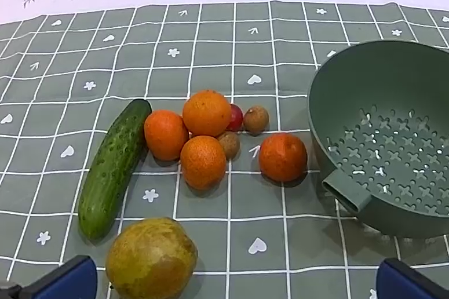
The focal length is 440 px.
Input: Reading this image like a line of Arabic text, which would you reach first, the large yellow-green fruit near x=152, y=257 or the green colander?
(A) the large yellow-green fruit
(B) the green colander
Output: B
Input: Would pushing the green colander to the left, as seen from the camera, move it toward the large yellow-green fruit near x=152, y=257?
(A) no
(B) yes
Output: B
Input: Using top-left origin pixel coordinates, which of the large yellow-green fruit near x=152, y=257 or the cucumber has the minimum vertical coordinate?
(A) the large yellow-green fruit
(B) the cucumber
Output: B
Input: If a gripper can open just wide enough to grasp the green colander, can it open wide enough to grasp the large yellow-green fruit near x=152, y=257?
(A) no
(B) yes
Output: B
